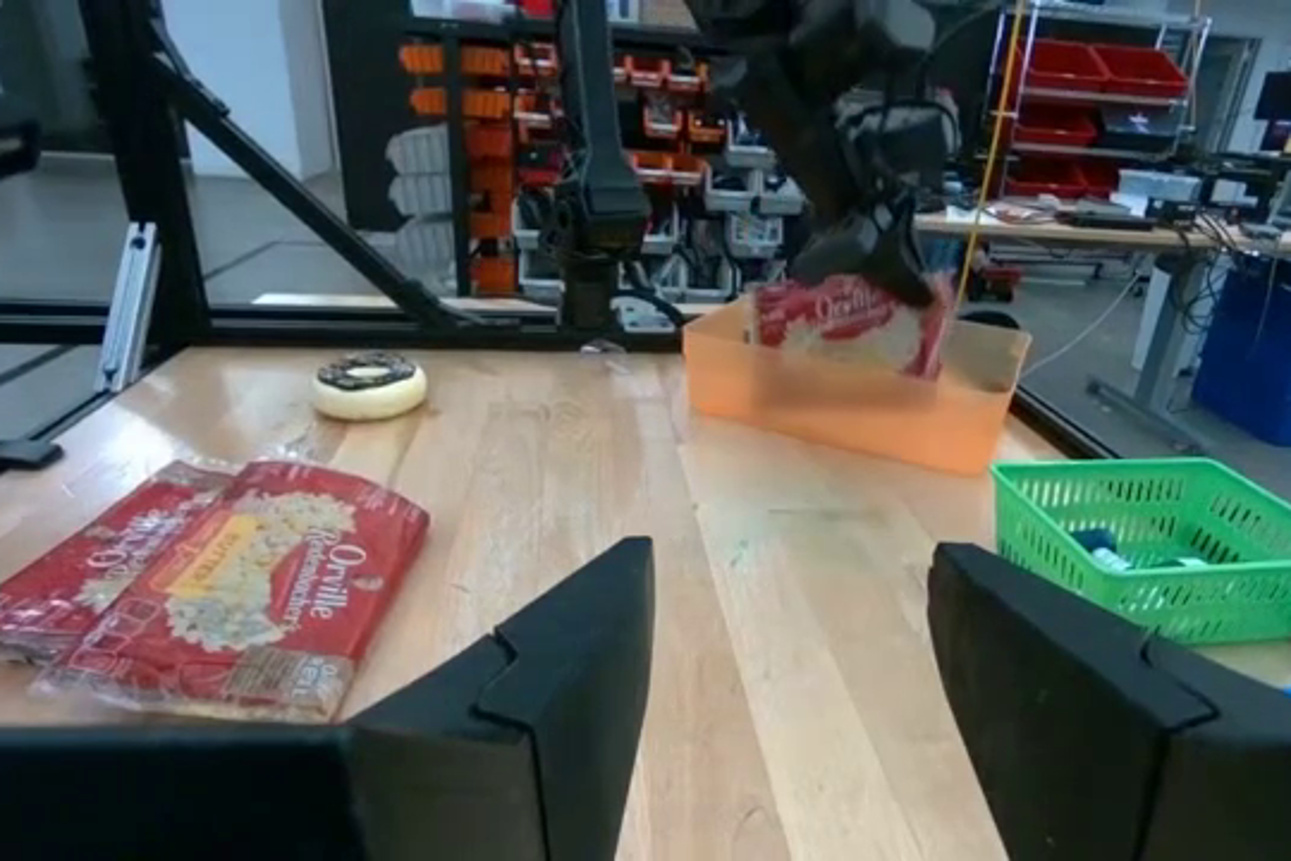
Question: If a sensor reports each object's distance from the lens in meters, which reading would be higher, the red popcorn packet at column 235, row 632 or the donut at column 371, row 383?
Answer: the donut

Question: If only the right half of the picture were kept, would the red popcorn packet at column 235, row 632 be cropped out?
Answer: yes

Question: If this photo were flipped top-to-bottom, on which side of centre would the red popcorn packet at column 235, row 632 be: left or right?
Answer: left

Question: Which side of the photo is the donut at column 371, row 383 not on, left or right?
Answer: right

